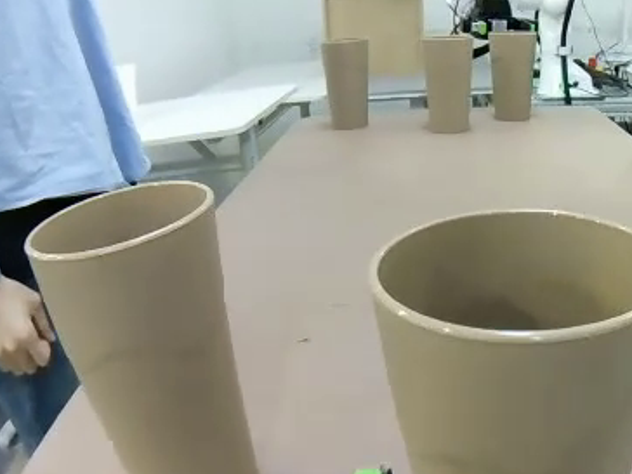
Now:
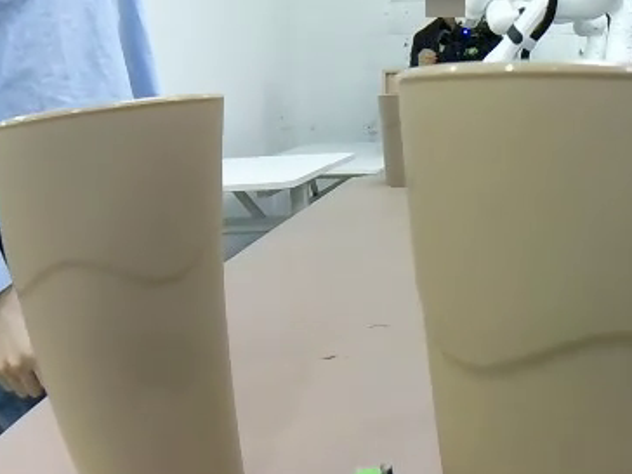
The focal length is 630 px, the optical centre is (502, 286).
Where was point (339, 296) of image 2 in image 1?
[304, 270]
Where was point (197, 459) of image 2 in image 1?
[226, 465]
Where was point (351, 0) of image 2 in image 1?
out of view
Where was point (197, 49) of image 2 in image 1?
out of view
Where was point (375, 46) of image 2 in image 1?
out of view
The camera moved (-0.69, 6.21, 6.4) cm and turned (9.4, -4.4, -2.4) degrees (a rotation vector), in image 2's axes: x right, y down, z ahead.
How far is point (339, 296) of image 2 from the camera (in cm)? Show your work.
Match in image 1: (304, 270)
Lens distortion: too large to triangulate
Depth ≈ 49.2 cm
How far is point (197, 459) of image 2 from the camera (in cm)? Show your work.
Match in image 1: (226, 465)
Lens distortion: too large to triangulate
Depth ≈ 19.6 cm
